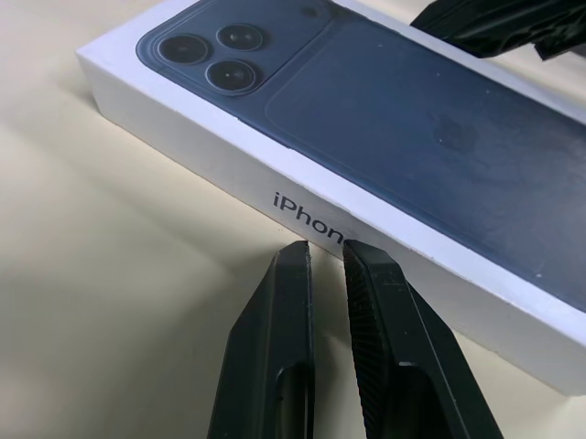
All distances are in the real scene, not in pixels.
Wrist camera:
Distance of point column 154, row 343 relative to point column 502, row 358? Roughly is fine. About 10 centimetres
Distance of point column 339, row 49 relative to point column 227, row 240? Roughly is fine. About 8 centimetres
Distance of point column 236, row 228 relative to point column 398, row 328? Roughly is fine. About 7 centimetres
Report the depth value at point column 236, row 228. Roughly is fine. About 11 centimetres
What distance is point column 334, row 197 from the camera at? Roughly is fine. About 9 centimetres
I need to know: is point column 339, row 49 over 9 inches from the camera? Nope
